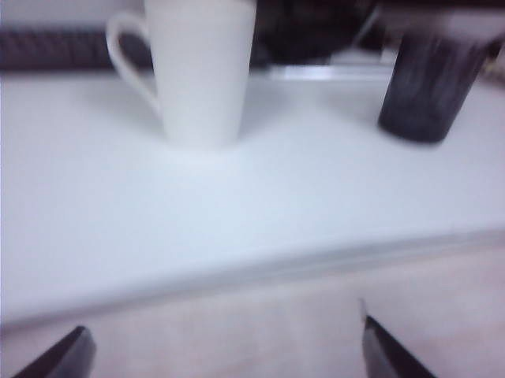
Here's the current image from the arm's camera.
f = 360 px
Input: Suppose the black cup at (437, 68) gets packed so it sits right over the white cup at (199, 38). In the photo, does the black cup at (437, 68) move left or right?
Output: left
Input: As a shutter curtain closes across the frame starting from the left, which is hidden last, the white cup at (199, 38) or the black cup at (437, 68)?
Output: the black cup
